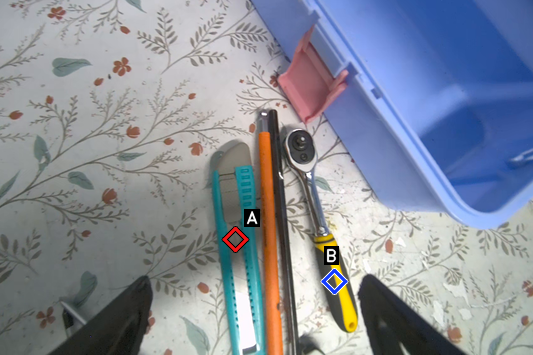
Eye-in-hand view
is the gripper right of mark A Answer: yep
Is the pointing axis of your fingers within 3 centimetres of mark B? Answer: nope
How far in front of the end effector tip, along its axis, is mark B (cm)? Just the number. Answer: 4.4
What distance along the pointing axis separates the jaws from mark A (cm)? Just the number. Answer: 6.3
